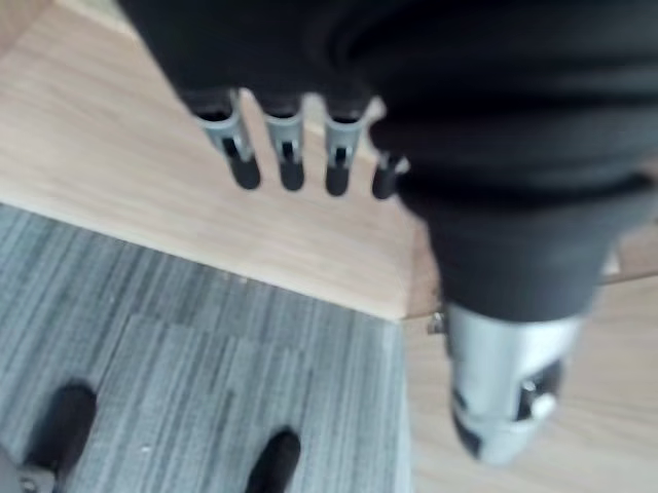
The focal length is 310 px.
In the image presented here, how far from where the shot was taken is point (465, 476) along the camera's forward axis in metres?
0.550

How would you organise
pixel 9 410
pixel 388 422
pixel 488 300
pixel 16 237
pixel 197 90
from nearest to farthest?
pixel 197 90 < pixel 488 300 < pixel 9 410 < pixel 16 237 < pixel 388 422

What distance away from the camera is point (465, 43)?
38 mm

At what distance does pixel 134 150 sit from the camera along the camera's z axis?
0.528 metres

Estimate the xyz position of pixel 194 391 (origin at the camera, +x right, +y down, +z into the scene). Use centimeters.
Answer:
(-24.7, 24.0, 54.1)

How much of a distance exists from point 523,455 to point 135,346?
637 millimetres

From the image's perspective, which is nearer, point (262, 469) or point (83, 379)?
point (83, 379)

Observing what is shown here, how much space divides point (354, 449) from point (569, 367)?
44.1cm

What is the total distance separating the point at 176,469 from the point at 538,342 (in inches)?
23.93

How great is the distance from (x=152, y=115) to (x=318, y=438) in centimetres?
68.3

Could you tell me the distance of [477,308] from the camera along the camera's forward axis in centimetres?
9.4

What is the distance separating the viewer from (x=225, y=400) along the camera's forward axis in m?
0.560

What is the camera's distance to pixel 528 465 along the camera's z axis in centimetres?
45.9

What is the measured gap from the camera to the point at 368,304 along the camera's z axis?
71.0cm

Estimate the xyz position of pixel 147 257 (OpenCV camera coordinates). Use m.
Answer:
(-0.339, 0.006, 0.559)

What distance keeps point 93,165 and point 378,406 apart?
714 mm

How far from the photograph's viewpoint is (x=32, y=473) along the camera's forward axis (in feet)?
1.260

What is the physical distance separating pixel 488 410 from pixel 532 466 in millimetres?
461

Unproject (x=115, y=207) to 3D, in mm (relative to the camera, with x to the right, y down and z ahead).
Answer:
(-350, -73, 494)

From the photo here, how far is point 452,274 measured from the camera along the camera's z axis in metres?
0.089

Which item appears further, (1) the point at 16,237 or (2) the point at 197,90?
(1) the point at 16,237

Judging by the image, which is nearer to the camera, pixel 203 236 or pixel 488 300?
pixel 488 300

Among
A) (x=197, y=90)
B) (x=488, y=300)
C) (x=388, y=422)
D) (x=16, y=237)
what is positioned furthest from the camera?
(x=388, y=422)
